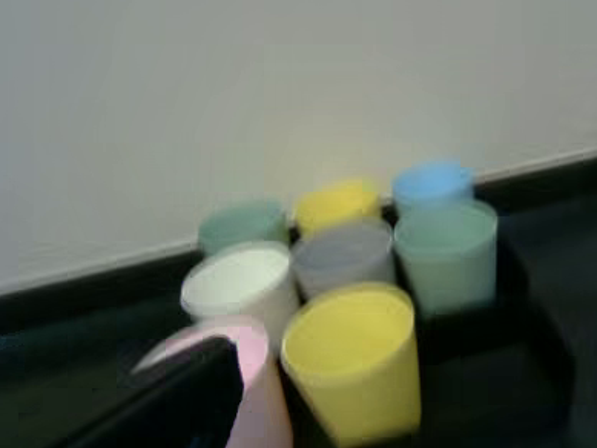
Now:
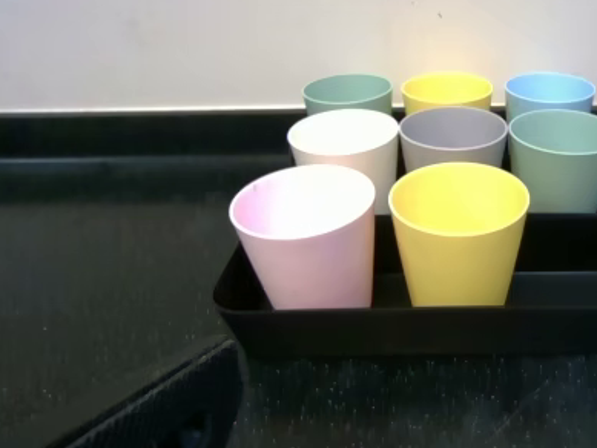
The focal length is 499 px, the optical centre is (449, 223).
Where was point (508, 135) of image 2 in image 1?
[394, 244]
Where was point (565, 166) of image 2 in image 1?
[451, 266]
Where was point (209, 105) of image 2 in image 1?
[102, 260]
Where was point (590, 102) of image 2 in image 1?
[469, 186]
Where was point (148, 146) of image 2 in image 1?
[43, 316]
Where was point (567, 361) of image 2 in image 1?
out of view
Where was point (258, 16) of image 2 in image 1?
[135, 168]
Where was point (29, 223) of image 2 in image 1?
out of view
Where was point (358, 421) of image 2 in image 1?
out of view
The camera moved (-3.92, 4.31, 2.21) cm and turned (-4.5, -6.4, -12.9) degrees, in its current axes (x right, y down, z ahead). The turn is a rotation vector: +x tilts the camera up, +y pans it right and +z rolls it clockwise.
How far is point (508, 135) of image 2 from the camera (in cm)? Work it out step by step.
Same point in image 1: (394, 244)
Lens distortion: small
Without the rotation = (394, 244) rotated by (4.5, 6.4, 12.9) degrees = (451, 199)
Shift in y = 199 - 135 = 64 px
Pixels from centre = 199 - 223 = -24 px
Depth = (focal length · move down - pixels from centre · move ahead) / shift = (499 · 4.31 - (-24) · 2.21) / 64 = (2150.69 - (-53.04)) / 64 = 2203.73 / 64 = 34.4 cm
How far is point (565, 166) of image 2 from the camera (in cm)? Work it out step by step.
Same point in image 1: (451, 266)
Lens distortion: small
Without the rotation = (451, 266) rotated by (4.5, 6.4, 12.9) degrees = (501, 233)
Shift in y = 233 - 166 = 67 px
Pixels from centre = 233 - 223 = 10 px
Depth = (focal length · move down - pixels from centre · move ahead) / shift = (499 · 4.31 - 10 · 2.21) / 67 = (2150.69 - 22.1) / 67 = 2128.59 / 67 = 31.8 cm
